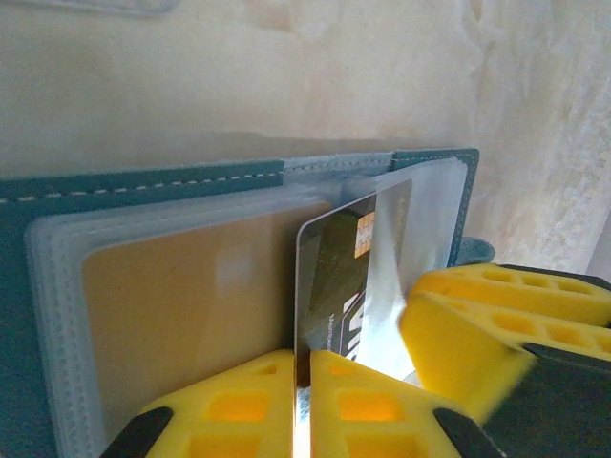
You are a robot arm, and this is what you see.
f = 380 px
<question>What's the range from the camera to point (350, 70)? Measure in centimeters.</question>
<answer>9.3 cm</answer>
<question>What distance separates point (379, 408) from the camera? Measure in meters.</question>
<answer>0.072 m</answer>
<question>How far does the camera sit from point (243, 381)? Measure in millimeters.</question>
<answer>74 mm</answer>
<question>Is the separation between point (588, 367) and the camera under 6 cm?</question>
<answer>nope</answer>
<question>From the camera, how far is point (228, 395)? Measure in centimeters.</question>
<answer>7.1 cm</answer>
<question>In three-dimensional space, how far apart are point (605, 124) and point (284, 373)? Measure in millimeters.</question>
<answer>381 mm</answer>
